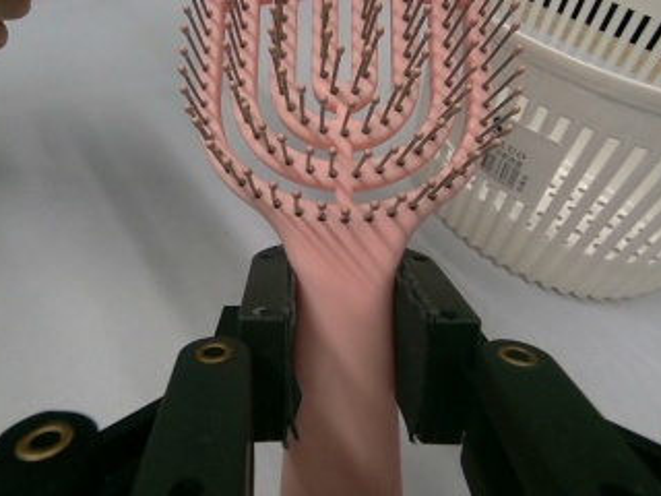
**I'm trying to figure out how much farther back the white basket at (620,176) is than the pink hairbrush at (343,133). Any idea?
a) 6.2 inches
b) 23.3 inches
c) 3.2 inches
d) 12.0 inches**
c)

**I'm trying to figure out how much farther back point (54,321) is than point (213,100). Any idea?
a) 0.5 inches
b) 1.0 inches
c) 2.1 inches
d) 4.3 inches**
d)

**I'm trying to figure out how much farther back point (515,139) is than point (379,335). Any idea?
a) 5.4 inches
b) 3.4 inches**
b)

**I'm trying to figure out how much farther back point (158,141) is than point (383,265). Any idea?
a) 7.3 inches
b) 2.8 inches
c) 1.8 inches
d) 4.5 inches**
a)

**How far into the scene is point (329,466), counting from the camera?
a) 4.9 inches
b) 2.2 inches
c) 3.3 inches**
c)

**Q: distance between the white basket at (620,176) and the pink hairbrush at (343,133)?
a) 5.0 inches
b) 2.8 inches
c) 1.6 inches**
a)

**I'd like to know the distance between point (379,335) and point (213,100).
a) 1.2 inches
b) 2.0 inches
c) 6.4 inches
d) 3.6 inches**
b)

